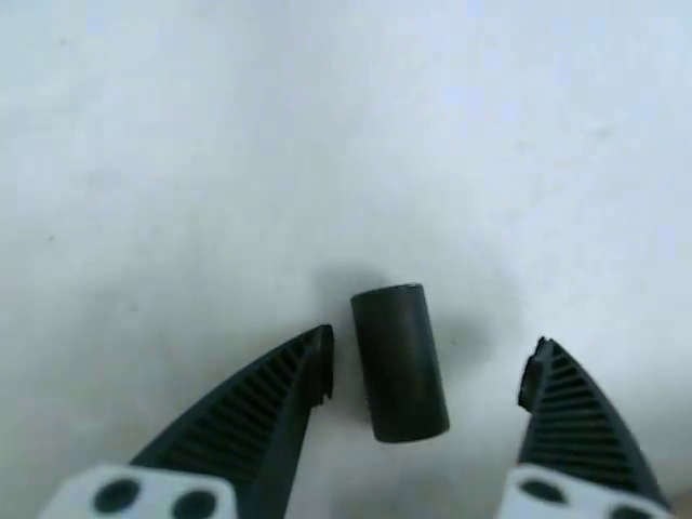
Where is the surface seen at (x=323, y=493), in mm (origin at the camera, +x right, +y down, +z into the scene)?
(-11, 72, 151)

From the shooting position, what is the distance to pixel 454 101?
16.9cm

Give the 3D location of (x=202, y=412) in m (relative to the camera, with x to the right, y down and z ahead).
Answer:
(-0.030, 0.029, 0.094)

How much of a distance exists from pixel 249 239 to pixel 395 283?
0.049m

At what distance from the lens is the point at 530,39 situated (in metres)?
0.177

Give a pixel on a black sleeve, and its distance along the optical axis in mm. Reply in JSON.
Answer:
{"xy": [400, 362], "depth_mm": 134}

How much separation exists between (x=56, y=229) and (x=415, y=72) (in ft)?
0.404

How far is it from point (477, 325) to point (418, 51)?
0.314 ft

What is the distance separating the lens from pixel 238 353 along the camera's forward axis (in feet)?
0.491

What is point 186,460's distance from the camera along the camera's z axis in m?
0.085

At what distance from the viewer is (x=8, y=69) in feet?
0.466

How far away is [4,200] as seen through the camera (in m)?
0.139

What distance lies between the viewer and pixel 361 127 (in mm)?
162

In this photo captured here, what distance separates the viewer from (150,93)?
150 mm

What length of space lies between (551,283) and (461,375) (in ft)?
0.150
